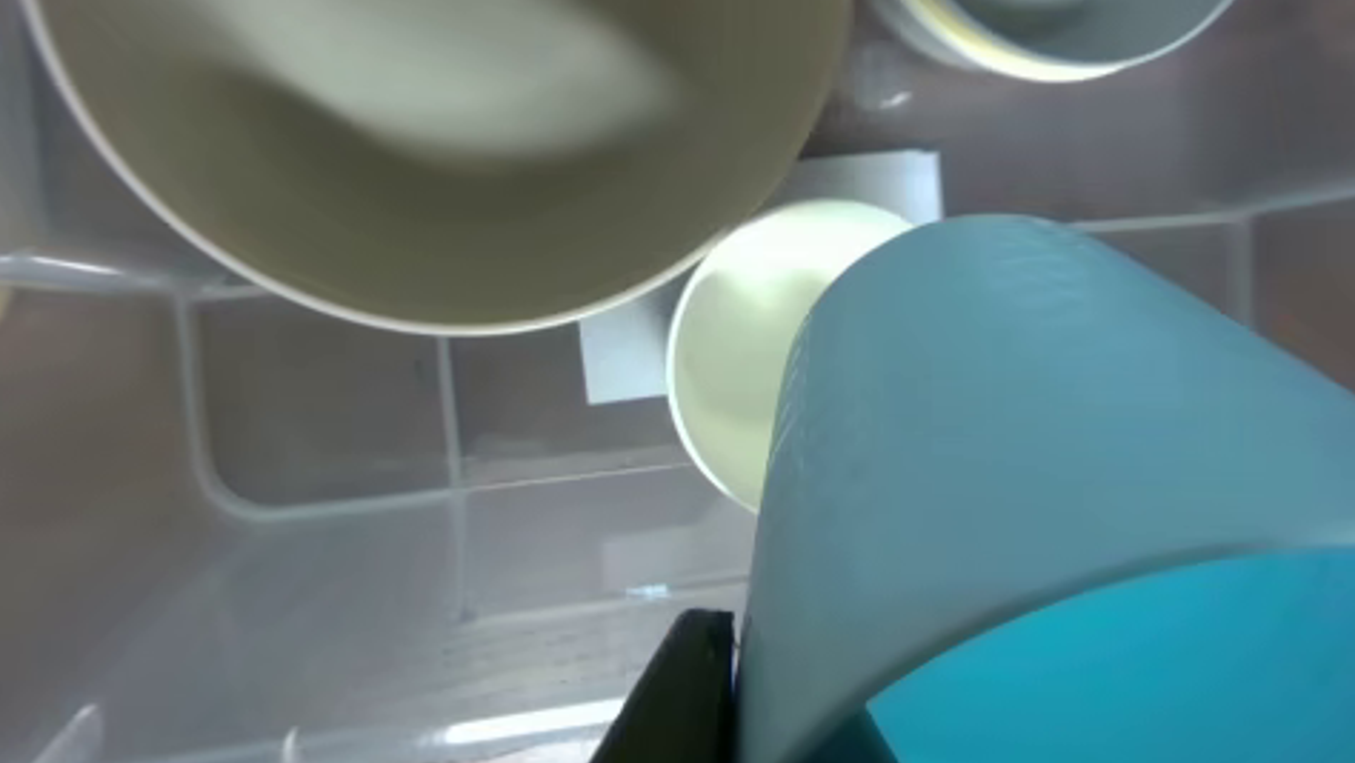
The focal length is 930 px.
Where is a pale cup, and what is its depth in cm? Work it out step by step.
Position in the image: (753, 350)
Edge pixels: (691, 457), (828, 200)
Size in pixels = √((828 − 691)² + (457 − 200)²) = 291 px
True size ≈ 9.1 cm
Depth = focal length × true size ÷ size in pixels = 930 × 9.1 ÷ 291 = 29.1 cm
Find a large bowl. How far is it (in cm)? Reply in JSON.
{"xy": [435, 72], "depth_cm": 25.2}
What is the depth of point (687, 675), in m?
0.077
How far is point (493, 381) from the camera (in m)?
0.292
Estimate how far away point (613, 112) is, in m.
0.259
